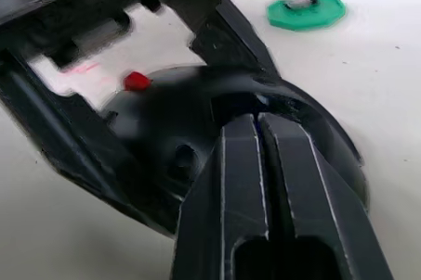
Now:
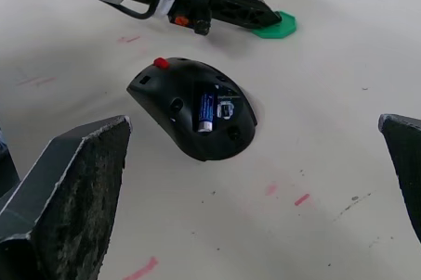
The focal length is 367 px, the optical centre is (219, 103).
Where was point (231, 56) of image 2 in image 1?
hidden
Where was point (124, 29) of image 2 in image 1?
hidden
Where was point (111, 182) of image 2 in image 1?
on the gripper
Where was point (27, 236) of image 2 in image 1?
on the gripper
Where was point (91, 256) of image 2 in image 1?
on the gripper
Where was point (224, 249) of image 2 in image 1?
out of view
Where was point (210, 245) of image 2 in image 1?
out of view
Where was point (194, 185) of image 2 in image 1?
out of view
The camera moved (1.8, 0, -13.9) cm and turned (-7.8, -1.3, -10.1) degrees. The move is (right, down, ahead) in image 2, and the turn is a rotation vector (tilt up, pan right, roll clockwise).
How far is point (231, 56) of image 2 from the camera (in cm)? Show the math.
In image 1: hidden, so can't triangulate
Depth by eye ≈ 32.5 cm
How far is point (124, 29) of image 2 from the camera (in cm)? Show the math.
In image 1: hidden, so can't triangulate
Depth by eye ≈ 36.9 cm
